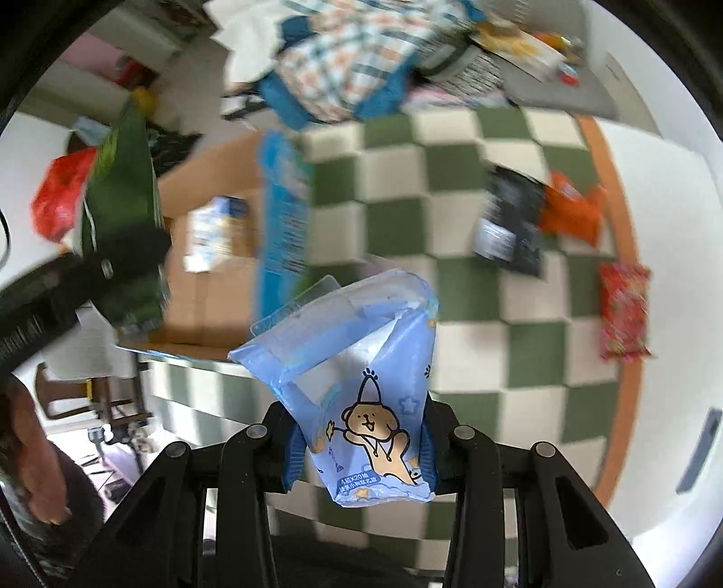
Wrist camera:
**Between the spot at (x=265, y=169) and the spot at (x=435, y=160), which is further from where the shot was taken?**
spot at (x=435, y=160)

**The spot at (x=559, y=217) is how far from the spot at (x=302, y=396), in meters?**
0.348

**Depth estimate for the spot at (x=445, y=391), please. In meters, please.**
0.319

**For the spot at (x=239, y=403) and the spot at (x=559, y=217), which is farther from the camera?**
spot at (x=239, y=403)

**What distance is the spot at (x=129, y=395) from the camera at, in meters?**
1.632

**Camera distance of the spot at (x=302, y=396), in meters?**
0.083

